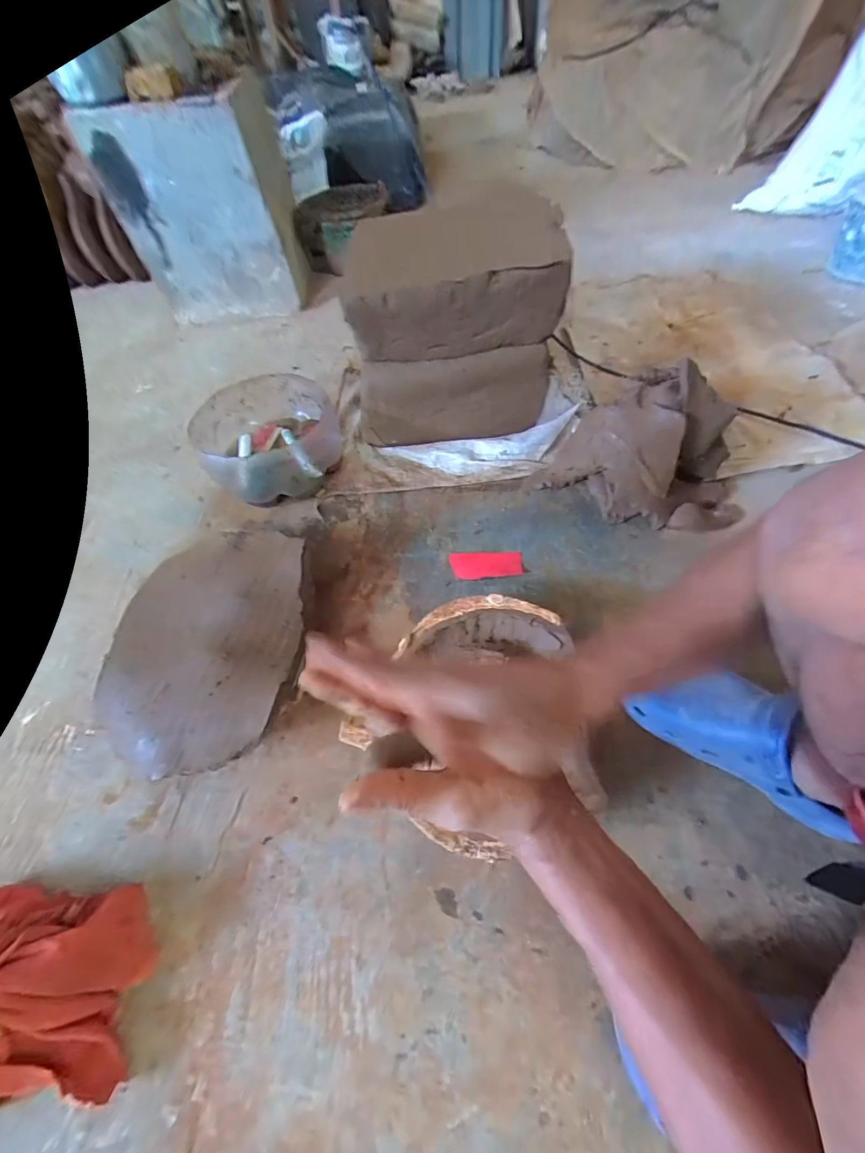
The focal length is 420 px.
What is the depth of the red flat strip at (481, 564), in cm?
65.7
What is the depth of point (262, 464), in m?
0.713
